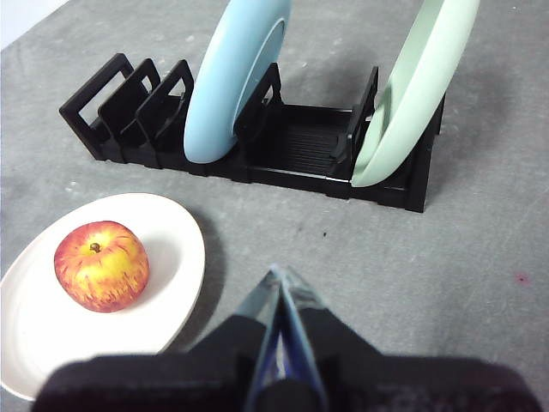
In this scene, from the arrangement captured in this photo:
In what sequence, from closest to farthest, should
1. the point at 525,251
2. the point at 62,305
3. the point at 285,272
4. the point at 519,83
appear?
the point at 285,272, the point at 525,251, the point at 62,305, the point at 519,83

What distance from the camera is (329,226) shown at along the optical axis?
1.196 ft

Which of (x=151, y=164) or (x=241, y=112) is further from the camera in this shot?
(x=151, y=164)

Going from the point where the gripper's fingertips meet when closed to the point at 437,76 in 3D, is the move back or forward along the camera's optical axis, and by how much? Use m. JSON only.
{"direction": "forward", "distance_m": 0.103}

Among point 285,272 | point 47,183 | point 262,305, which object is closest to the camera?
point 262,305

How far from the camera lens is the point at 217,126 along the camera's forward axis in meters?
0.329

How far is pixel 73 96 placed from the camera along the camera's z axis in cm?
45.3

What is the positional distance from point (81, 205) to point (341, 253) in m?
0.309

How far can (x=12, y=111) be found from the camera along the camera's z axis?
2.038 feet

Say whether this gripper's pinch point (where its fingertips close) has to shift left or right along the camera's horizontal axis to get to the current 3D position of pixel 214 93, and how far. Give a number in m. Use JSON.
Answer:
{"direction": "left", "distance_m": 0.052}

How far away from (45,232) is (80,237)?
96mm

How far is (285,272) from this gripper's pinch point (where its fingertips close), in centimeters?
1.0

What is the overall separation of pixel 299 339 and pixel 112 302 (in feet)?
0.888

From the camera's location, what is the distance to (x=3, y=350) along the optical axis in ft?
1.072

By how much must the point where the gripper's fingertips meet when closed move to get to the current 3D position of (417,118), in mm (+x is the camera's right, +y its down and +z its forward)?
(87, -81, 115)

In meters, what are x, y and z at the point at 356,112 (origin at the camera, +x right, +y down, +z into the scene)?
(0.068, -0.084, 0.352)

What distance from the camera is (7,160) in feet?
1.763

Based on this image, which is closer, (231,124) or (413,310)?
(413,310)

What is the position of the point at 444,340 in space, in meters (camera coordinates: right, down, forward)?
(0.118, 0.098, 0.282)

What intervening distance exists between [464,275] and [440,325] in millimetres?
47

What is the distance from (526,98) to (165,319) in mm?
426

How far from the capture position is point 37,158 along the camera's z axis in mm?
526

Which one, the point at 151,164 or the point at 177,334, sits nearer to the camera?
the point at 177,334

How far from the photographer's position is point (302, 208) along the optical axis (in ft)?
1.262

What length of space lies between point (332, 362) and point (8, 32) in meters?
1.005

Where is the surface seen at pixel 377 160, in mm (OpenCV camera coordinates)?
(67, -31, 270)

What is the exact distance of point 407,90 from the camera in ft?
0.775
